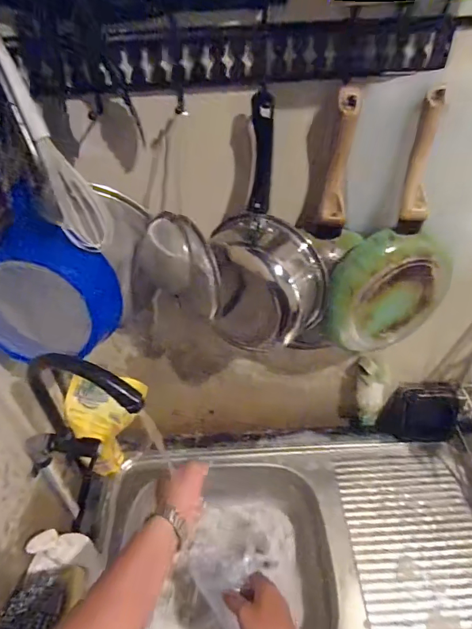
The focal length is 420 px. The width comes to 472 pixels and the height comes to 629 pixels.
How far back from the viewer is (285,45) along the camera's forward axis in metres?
0.466

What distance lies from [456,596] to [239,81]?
870 millimetres

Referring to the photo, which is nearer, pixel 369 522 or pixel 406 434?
pixel 369 522

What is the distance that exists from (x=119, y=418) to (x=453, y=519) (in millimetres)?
667

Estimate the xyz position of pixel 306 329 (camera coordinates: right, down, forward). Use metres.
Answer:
(0.102, 0.022, 0.610)

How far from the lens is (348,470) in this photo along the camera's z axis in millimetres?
864

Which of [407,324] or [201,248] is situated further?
[407,324]

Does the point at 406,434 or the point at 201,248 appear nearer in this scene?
the point at 201,248

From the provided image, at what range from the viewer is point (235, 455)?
88.4 centimetres

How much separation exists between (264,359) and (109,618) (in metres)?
0.500

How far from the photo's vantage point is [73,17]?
434 mm

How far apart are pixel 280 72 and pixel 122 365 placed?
1.848 feet

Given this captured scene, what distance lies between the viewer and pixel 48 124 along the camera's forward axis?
0.499m

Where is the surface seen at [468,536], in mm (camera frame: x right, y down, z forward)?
(423, 405, 763)

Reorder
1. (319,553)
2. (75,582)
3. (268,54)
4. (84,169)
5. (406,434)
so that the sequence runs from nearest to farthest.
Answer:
(268,54) < (84,169) < (75,582) < (319,553) < (406,434)

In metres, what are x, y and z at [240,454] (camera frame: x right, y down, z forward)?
(0.009, 0.295, 0.884)

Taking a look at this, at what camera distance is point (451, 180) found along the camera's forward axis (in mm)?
581

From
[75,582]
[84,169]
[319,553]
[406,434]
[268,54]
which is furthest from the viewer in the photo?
[406,434]

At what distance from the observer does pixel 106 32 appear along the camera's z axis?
44.9 cm

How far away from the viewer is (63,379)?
86.3cm

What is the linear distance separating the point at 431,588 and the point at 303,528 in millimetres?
238

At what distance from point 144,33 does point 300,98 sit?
192mm

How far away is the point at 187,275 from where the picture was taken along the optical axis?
526 mm
